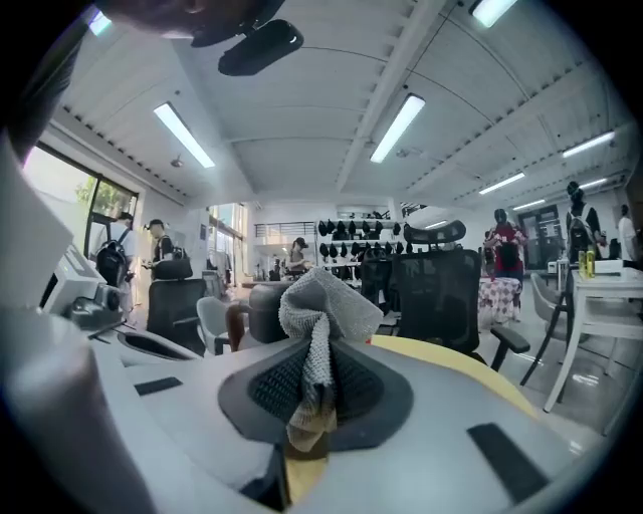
Give me the depth of the spot at pixel [320, 161]. Answer: 2.53m
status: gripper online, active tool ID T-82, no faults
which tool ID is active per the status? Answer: The active tool ID is T-82.
Is the spot at pixel [208, 202] nearer to the point the photo was taken from than the spot at pixel [367, 270]? Yes or no? Answer: No
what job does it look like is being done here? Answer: Handling a grey cloth, maybe to wipe or fold it.
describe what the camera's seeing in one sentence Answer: A gripper holds a crumpled grey cloth over a light-coloured surface in a bright workshop-like room, with office chairs, people and a rack of dark items in the background.
Is distance camera to the spot at pixel [356, 228] smaller than 2m? Yes or no? Answer: No
Next: the black chair @ [442, 292] or the spot at pixel [201, 207], which is closer to the camera? Answer: The black chair @ [442, 292]
